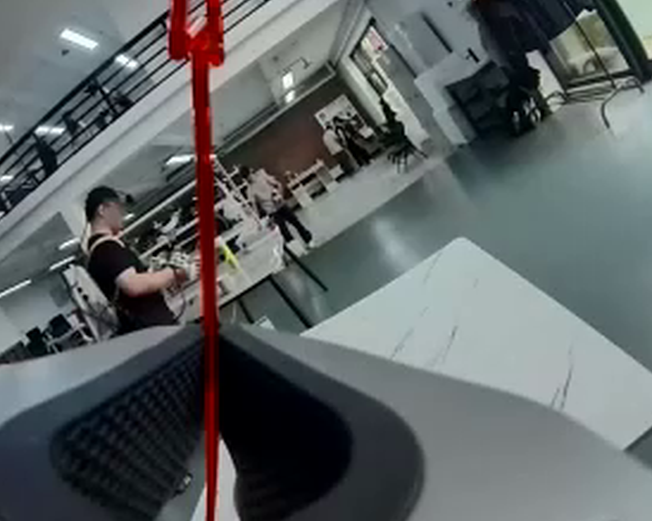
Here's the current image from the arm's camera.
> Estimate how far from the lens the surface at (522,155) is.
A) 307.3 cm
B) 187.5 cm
A) 307.3 cm
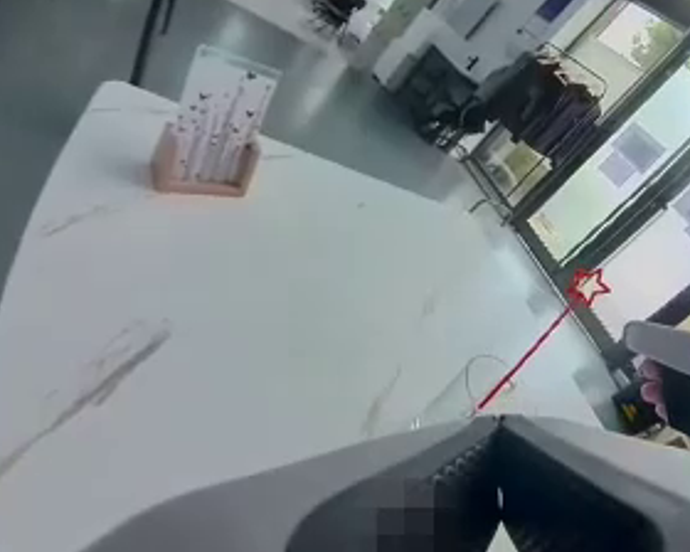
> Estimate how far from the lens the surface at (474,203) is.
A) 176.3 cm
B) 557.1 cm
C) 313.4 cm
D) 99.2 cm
C) 313.4 cm
